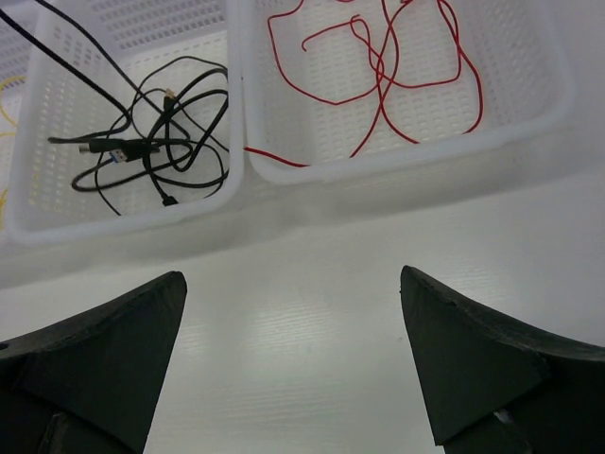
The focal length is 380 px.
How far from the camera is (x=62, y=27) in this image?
47.8 cm

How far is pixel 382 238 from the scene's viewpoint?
1.257 feet

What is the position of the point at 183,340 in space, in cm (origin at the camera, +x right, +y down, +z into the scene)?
(-13.1, 12.1, 40.5)

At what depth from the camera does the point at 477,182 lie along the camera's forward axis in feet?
1.231

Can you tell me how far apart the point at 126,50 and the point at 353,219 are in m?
0.421

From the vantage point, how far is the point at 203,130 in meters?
0.467

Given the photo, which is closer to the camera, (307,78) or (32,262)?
(307,78)

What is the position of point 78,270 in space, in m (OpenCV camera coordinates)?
(-0.284, 0.052, 0.467)

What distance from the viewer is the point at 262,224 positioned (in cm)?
42.2

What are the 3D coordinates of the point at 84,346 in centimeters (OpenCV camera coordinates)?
(-4.9, 2.6, 8.2)

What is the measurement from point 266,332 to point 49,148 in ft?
1.083

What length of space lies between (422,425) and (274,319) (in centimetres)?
16.8

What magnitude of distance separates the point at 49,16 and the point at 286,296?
46.0 centimetres

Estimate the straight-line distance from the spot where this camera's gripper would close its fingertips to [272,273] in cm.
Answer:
25.5

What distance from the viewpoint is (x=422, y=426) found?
326mm

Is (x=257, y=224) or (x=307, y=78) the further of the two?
(x=307, y=78)

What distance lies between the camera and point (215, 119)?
43.4 cm

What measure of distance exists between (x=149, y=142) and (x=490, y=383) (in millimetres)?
482

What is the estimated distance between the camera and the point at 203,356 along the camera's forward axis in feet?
1.293

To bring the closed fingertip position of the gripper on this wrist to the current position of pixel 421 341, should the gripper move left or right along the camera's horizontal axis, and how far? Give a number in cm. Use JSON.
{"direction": "right", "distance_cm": 4.4}

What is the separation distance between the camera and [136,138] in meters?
0.494

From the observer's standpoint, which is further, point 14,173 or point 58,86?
point 58,86

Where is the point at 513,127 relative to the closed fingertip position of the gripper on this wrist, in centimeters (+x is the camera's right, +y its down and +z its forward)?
(16.2, -9.6, 12.9)

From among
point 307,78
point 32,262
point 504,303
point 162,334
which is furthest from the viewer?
point 32,262

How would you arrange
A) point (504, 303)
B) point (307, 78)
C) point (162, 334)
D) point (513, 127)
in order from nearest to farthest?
point (162, 334), point (513, 127), point (504, 303), point (307, 78)

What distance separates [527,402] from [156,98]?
54.6 centimetres

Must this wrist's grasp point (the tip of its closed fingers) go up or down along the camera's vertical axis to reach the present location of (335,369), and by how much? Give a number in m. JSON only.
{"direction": "down", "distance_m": 0.115}
